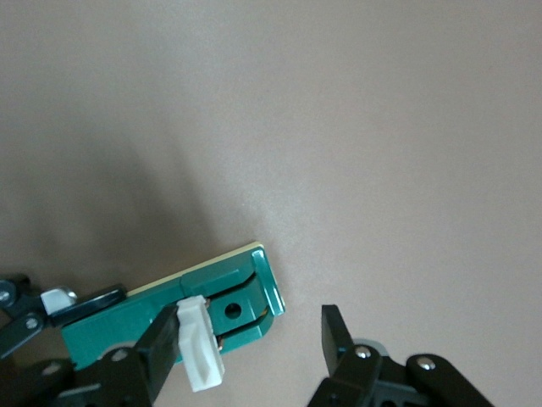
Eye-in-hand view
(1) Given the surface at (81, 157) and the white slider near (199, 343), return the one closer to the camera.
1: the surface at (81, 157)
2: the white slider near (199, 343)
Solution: 2: the white slider near (199, 343)
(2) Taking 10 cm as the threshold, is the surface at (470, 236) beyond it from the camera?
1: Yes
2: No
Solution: 1: Yes
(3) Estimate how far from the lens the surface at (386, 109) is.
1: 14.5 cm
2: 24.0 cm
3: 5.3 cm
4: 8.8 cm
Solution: 2: 24.0 cm
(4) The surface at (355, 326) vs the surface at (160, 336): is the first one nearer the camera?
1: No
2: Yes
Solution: 1: No
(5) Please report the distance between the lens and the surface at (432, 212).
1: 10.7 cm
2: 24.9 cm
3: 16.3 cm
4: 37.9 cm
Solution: 2: 24.9 cm
